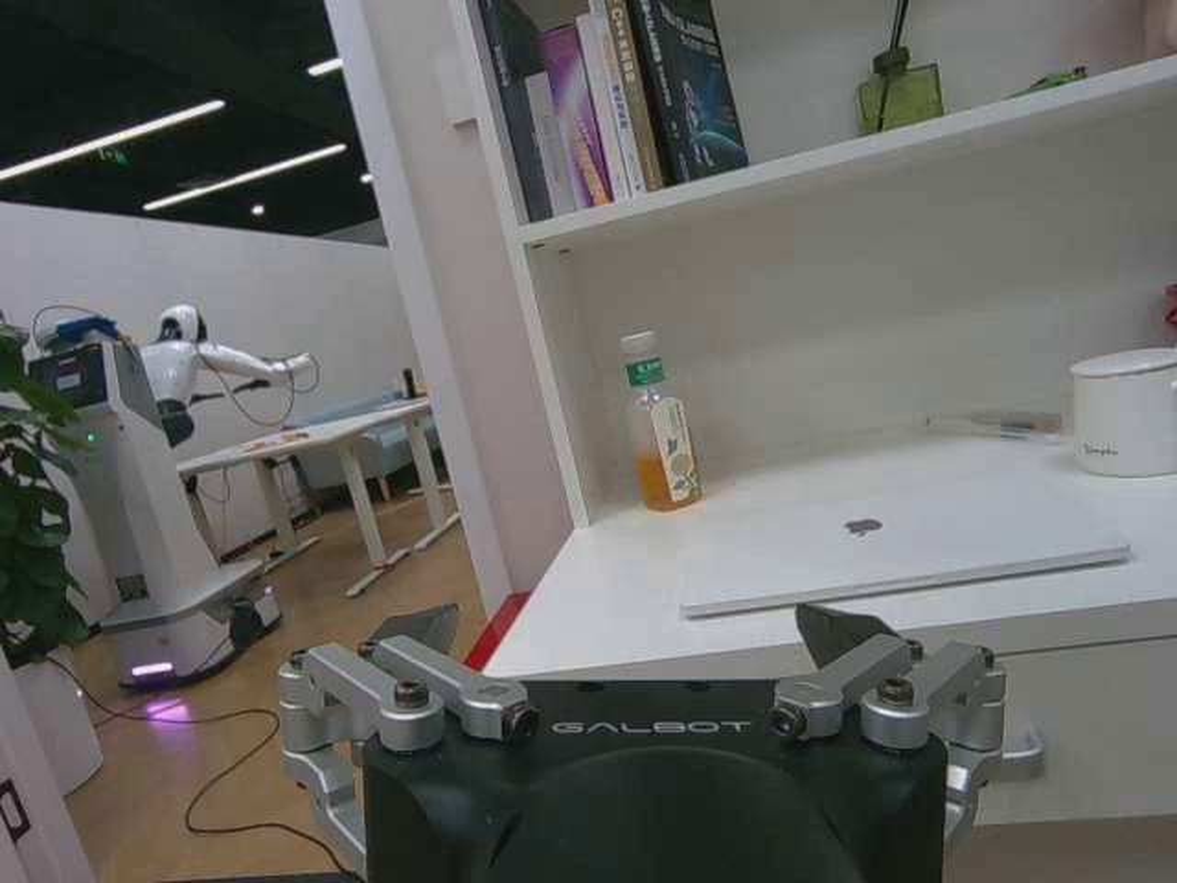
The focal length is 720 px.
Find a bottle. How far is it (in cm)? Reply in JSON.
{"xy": [668, 470], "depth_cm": 80.1}
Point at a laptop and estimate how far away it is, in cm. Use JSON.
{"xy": [953, 532], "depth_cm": 54.8}
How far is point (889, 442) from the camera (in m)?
0.888
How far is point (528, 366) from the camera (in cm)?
104.1
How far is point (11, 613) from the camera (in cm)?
191.3
